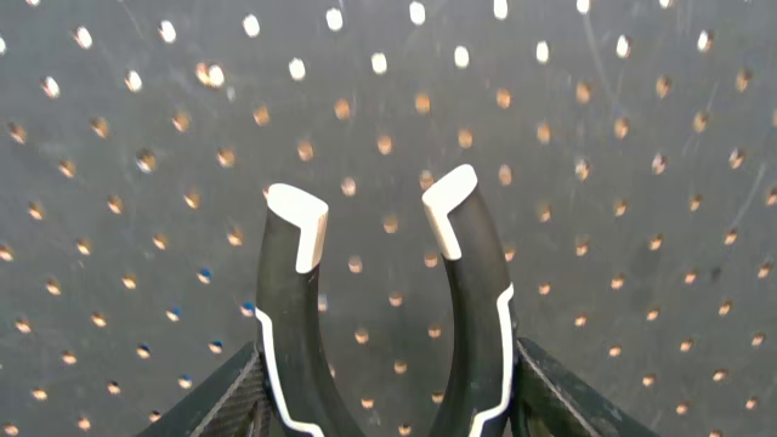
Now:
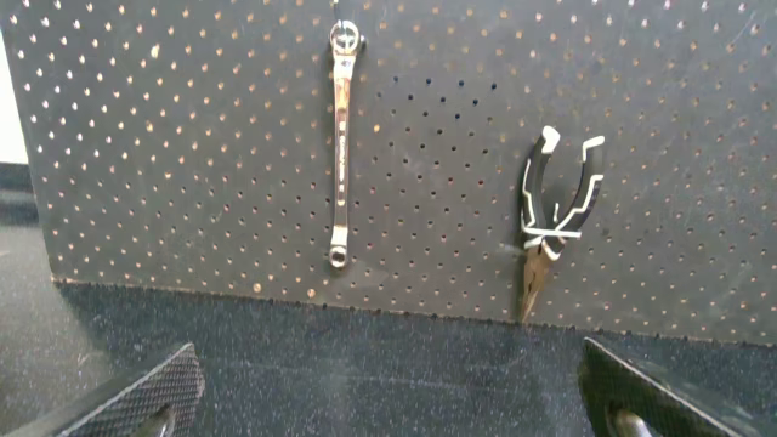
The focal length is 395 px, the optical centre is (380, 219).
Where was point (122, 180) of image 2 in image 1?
out of view
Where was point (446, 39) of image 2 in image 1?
[126, 302]
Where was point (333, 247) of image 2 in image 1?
out of view
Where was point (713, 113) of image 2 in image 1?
[725, 364]
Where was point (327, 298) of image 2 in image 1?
out of view
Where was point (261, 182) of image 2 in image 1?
out of view
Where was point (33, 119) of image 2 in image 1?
out of view
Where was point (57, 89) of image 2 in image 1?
out of view
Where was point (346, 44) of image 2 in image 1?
out of view
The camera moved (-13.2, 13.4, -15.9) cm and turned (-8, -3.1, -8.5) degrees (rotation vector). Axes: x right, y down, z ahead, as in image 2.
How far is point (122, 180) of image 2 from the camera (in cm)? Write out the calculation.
Match in image 1: out of view, so can't triangulate
Estimated depth ≈ 35.2 cm
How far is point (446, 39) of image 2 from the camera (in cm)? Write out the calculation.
Match in image 1: (126, 302)
Lens distortion: small
Without the rotation = (126, 302) rotated by (8, 3.1, 8.5) degrees = (153, 209)
Shift in x = 153 − 446 = -293 px
Pixels from centre = 153 − 380 = -227 px
Depth = (focal length × move right − pixels from centre × move ahead) ÷ shift = (395 × (-13.2) − (-227) × (-15.9)) ÷ (-293) = (-5214 − 3609.3) ÷ (-293) = -8823.3 ÷ (-293) = 30.1 cm
